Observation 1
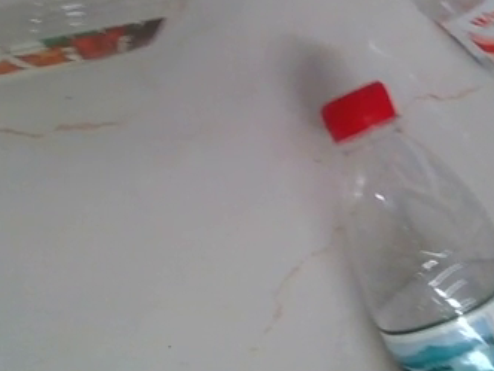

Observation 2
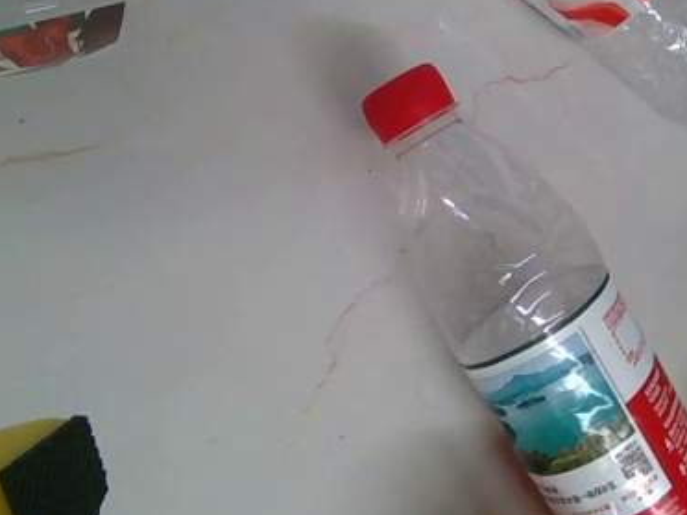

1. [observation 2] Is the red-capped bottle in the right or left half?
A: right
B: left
A
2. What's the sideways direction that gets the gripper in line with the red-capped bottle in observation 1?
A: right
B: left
A
